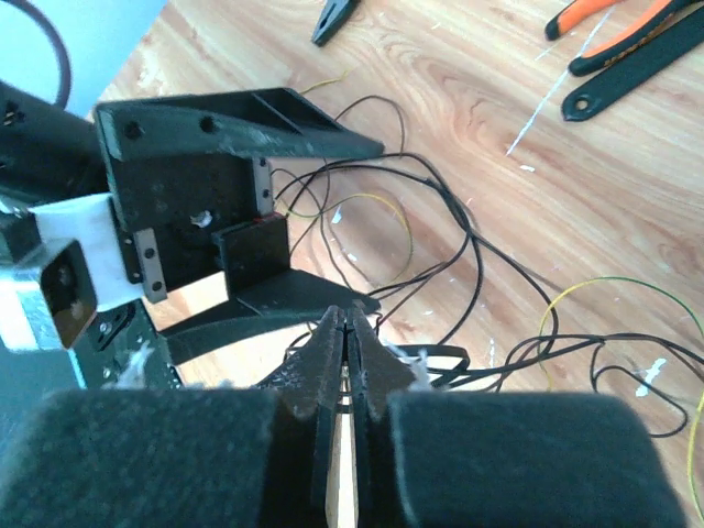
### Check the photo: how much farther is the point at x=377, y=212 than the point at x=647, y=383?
About 11.4 cm.

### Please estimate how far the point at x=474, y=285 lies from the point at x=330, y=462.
About 27.2 cm.

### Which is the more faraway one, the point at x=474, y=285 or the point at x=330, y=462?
The point at x=474, y=285.

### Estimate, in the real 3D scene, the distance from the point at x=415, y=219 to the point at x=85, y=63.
About 59.7 cm.

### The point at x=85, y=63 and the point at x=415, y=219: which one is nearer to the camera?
The point at x=415, y=219.

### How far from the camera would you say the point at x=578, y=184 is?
About 29.2 cm.

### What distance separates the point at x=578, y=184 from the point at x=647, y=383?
About 13.3 cm.

